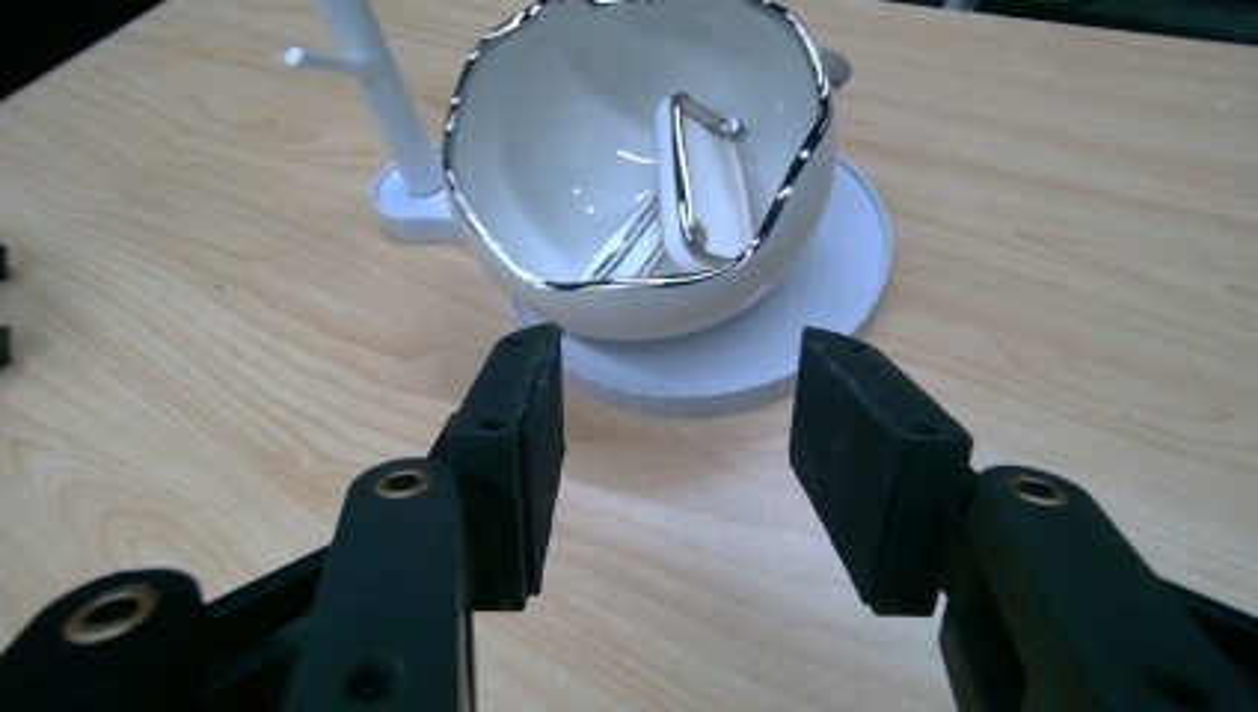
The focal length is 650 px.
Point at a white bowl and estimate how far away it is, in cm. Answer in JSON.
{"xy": [580, 66], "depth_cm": 25.1}
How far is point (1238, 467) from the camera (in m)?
0.21
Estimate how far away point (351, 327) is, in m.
0.30
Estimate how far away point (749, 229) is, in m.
0.24
